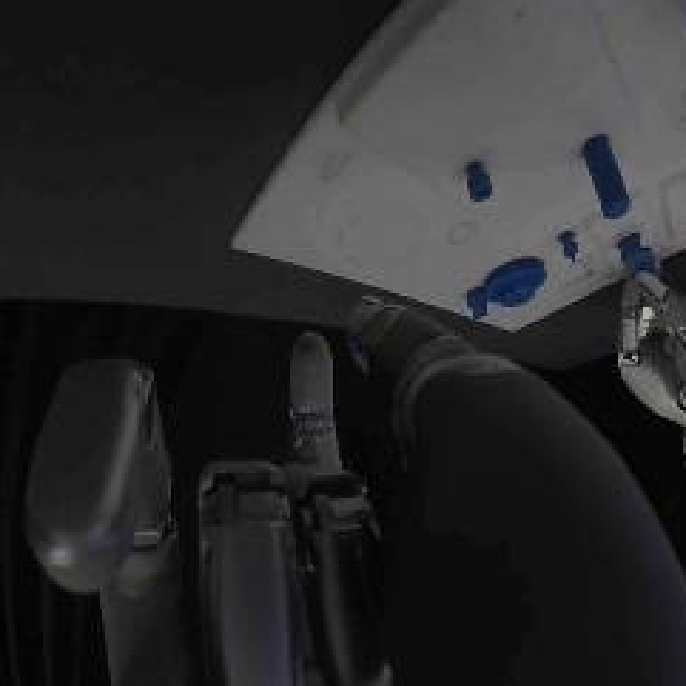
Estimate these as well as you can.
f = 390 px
- Tell me the distance from the camera to the board at [579, 61].
- I'd estimate 13.7 centimetres.
- Report the depth value at the spot at [354, 189].
- It's about 22.3 centimetres away.
- Find out if the spot at [374, 146] is farther than 10 centimetres from the camera
Yes or no?
- Yes.
- i need the depth for the spot at [516, 311]
- Estimated at 43.0 centimetres.
